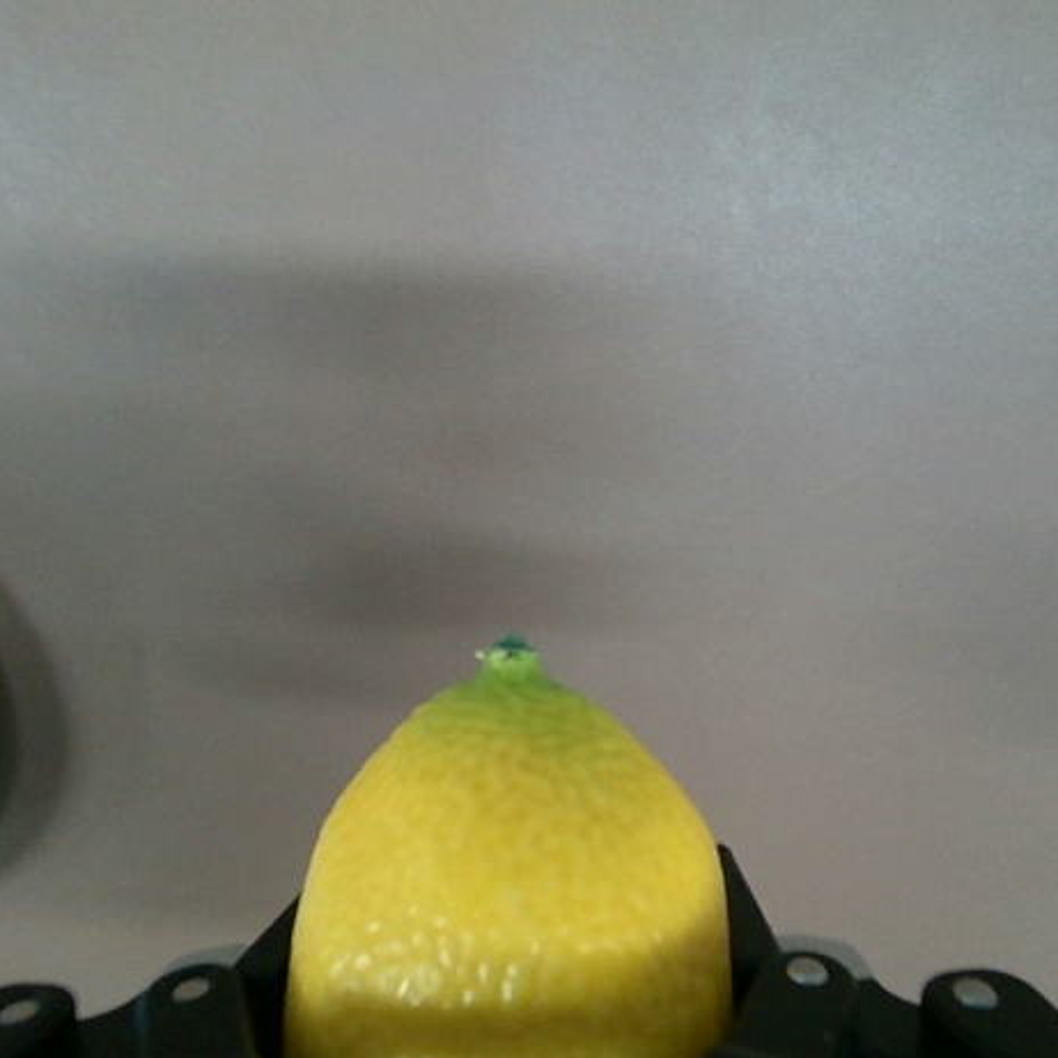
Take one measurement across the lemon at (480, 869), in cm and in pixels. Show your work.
Real size ≈ 5.5 cm
Endpoints: (310, 869), (719, 869)
Apparent size = 719 − 310 = 409 px
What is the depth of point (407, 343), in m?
0.306
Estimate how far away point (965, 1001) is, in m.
0.103
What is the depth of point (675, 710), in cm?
34.6
